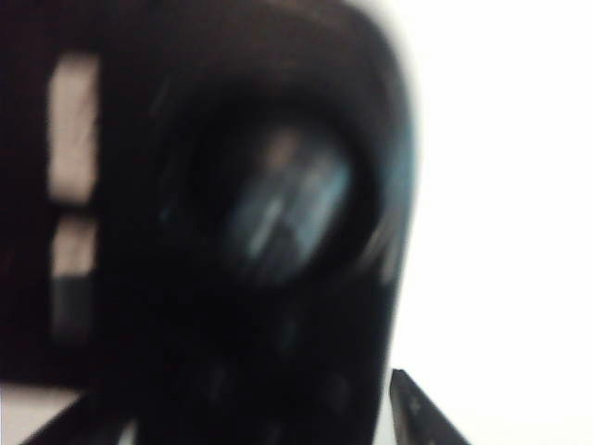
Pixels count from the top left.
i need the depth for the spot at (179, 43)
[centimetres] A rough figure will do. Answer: 9 cm
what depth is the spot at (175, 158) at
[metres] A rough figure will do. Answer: 0.09 m
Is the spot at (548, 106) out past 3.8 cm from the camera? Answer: yes
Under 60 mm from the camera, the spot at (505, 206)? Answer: no
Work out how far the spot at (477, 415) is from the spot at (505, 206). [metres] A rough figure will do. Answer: 0.06 m
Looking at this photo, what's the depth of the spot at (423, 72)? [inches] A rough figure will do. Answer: 4 in
